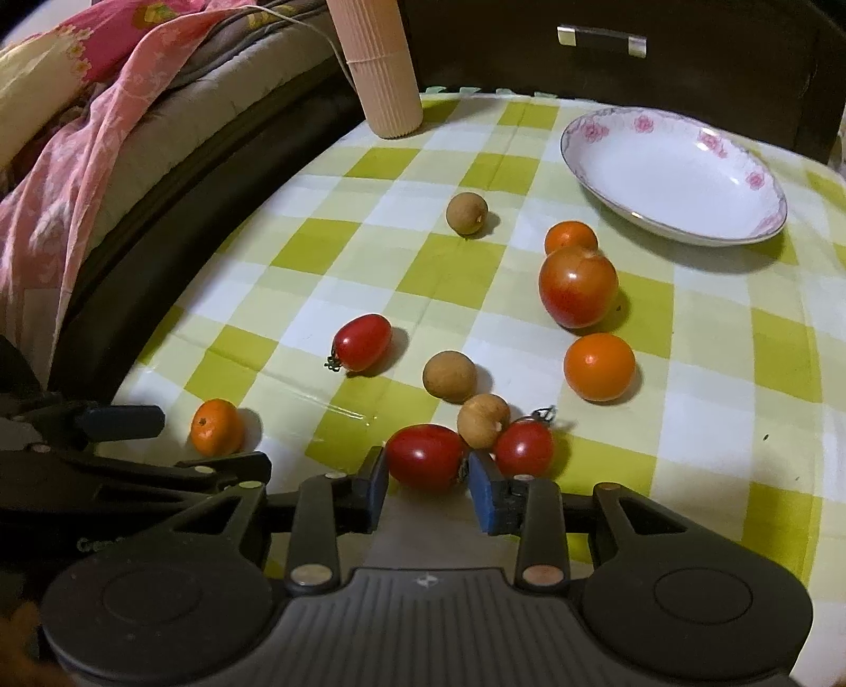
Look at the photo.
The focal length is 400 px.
<question>For my lab report, what is the width of the tan round fruit seen at x=448, y=373?</question>
<answer>around 2.6 centimeters</answer>
<question>For my lab report, what is the width of the stemmed cherry tomato seen at x=362, y=340?</question>
<answer>around 2.5 centimeters</answer>
<question>For this image, determine the depth of the flowered plate.</question>
<answer>around 24.5 centimeters</answer>
<question>Need to know how long the stemmed cherry tomato seen at x=362, y=340 is before moving on.</question>
<answer>around 3.9 centimeters</answer>
<question>what depth is the stemmed cherry tomato seen at x=362, y=340 at</question>
<answer>around 20.1 centimeters</answer>
